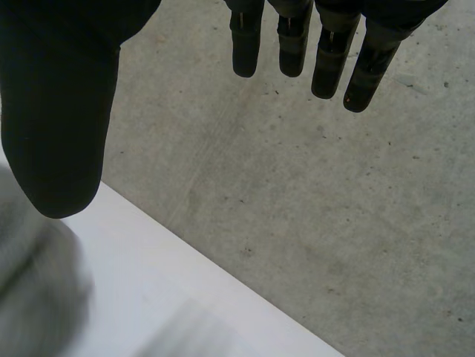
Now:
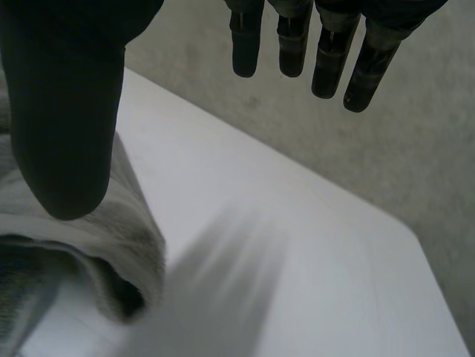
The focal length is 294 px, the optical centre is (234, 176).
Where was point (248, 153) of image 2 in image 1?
[241, 310]
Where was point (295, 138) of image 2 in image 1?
[285, 290]
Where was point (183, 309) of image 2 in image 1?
out of view
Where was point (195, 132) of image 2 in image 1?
[192, 287]
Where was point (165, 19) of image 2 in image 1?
[174, 167]
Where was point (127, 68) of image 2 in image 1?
[130, 202]
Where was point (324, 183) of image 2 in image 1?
[313, 341]
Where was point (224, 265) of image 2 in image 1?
out of view
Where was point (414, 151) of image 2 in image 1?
[398, 317]
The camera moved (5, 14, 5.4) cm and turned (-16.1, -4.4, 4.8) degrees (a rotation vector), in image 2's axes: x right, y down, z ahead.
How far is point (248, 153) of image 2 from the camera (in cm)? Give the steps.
Same point in image 1: (241, 310)
Lens distortion: small
Corrected for the turn = (241, 310) rotated by (16.1, 4.4, -4.8) degrees = (269, 218)
Disparity in y = 218 − 153 = 65 px
Pixels from centre = 218 − 176 = 42 px
Depth = (focal length × move down − pixels from centre × move ahead) / disparity = (294 × 14 − 42 × 5.4) / 65 = (4116 − 226.8) / 65 = 3889.2 / 65 = 59.8 cm
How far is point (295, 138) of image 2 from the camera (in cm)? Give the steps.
Same point in image 1: (285, 290)
Lens distortion: small
Corrected for the turn = (285, 290) rotated by (16.1, 4.4, -4.8) degrees = (310, 198)
Disparity in y = 198 − 138 = 60 px
Pixels from centre = 198 − 176 = 22 px
Depth = (focal length × move down − pixels from centre × move ahead) / disparity = (294 × 14 − 22 × 5.4) / 60 = (4116 − 118.8) / 60 = 3997.2 / 60 = 66.6 cm
